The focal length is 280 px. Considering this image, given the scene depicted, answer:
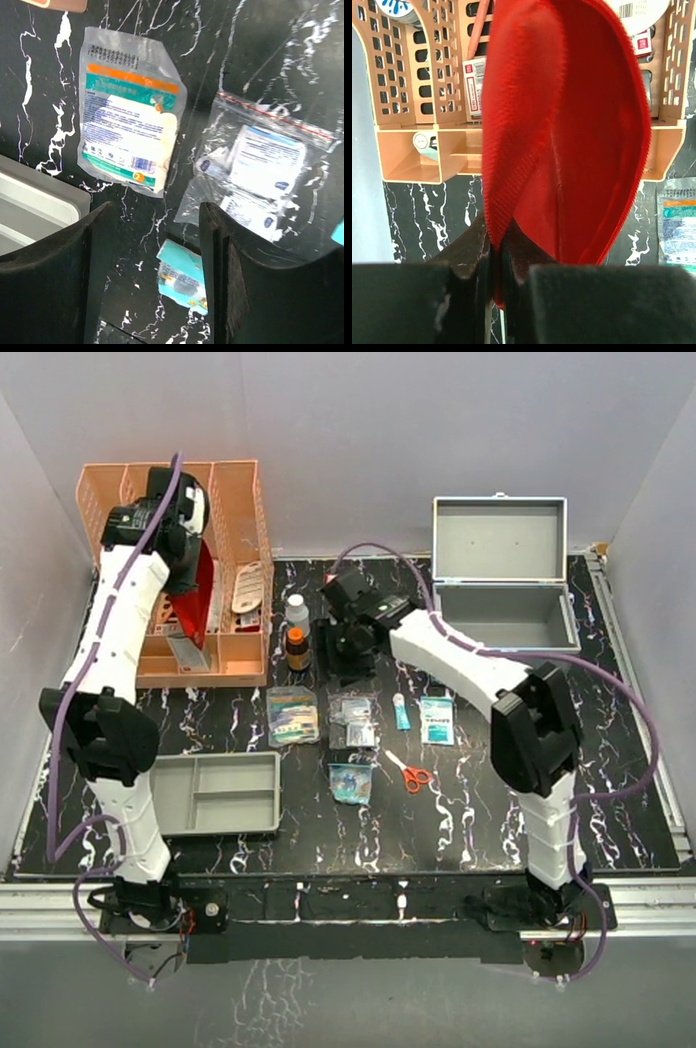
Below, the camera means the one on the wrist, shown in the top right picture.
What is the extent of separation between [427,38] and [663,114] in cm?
26.1

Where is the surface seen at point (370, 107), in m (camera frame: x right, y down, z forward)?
(-0.251, -0.105, 0.440)

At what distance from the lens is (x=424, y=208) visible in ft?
1.452

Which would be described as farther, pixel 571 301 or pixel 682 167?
pixel 682 167

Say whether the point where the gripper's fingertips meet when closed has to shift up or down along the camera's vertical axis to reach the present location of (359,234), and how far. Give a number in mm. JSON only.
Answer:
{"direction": "down", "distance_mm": 83}

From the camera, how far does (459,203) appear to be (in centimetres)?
42.5

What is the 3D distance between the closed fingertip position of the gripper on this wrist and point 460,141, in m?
0.233

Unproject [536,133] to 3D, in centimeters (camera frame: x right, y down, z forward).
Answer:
(0.4, -1.3, 10.0)

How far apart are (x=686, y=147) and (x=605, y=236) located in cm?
25.6

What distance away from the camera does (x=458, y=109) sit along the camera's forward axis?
366 mm

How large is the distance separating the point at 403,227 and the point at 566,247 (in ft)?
1.251

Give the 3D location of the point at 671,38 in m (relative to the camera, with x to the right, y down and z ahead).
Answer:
(0.147, -0.134, 0.293)

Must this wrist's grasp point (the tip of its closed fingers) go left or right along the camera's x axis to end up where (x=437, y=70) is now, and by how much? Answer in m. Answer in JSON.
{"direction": "left", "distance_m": 0.088}

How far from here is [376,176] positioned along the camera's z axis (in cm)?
45.6

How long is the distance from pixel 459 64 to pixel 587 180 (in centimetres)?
27.6

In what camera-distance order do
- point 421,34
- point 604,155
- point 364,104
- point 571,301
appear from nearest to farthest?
point 571,301
point 604,155
point 421,34
point 364,104

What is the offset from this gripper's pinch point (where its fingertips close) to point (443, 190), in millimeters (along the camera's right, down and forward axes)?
(-110, 9, 278)

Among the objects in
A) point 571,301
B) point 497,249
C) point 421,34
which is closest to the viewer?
point 571,301

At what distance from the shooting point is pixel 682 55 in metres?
0.258

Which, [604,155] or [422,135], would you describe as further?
[422,135]

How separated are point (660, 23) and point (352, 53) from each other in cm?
42.0

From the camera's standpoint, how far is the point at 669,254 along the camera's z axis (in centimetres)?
36.5

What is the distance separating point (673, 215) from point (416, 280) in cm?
38.4

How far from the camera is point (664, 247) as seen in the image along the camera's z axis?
14.49 inches

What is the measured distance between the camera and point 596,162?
0.144 meters

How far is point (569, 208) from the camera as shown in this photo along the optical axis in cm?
15.9

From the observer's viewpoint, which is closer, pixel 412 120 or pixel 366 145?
pixel 412 120
